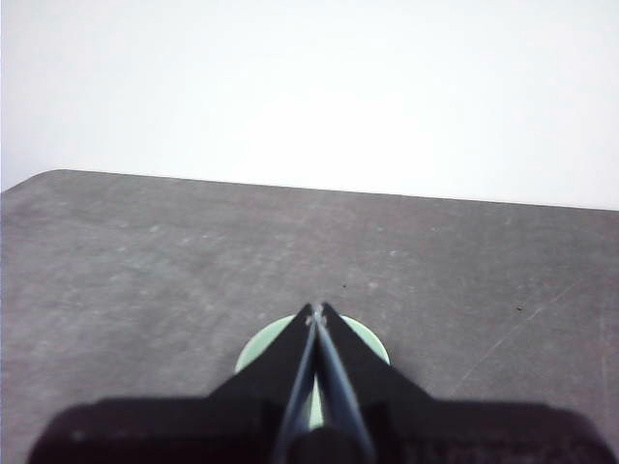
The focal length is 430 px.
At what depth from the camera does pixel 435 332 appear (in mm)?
526

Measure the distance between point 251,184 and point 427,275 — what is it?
17.37 inches

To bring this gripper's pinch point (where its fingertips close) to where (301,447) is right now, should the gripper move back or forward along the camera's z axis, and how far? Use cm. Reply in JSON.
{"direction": "back", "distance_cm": 5.7}

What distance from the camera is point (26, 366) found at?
513 millimetres

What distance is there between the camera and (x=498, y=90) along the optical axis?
0.681 meters

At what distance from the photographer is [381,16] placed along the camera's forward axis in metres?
0.666

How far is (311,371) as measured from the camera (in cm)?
11.3

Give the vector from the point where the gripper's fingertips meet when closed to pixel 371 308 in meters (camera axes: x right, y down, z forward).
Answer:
(0.071, 0.076, 0.433)

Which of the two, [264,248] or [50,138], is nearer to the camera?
[264,248]

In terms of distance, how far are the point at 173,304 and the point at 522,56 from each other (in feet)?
2.018

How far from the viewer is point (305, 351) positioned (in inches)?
3.94

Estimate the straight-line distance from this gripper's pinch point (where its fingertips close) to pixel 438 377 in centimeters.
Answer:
38.3

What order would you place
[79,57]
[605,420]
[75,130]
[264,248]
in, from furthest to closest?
[75,130] > [79,57] > [264,248] > [605,420]

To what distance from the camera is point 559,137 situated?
0.699 meters

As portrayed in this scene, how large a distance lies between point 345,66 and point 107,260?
49.7 cm

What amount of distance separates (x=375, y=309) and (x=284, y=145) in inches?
15.95

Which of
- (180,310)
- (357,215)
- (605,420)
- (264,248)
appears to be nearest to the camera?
(605,420)

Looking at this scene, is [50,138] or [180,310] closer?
[180,310]

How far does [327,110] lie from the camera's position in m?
0.775

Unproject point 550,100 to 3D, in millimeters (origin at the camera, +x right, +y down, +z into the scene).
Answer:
(356, -200, 669)

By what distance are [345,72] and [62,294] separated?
553 mm

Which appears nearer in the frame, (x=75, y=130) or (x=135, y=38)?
(x=135, y=38)

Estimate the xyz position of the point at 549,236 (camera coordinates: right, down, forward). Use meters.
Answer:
(0.361, 0.009, 0.680)

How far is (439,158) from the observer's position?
2.526ft

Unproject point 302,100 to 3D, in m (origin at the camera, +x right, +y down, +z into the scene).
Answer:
(-0.027, -0.233, 0.777)

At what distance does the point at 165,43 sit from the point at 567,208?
2.489 ft

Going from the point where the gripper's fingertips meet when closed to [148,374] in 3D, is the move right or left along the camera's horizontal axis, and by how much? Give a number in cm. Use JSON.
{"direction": "left", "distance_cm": 19.0}
